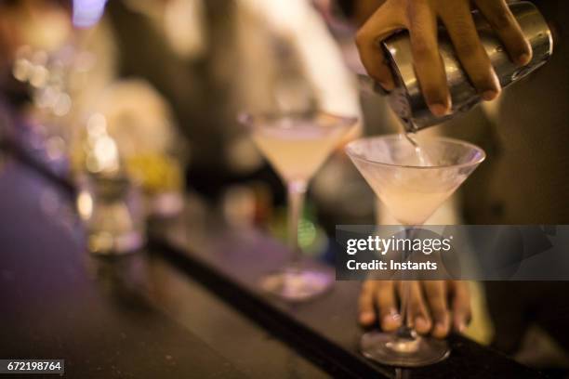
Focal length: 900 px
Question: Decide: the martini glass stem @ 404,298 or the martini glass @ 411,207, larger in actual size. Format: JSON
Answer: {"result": "martini glass"}

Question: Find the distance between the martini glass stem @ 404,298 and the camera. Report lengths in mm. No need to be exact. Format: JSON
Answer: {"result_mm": 698}

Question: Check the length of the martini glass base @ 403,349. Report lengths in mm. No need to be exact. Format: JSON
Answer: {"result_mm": 70}

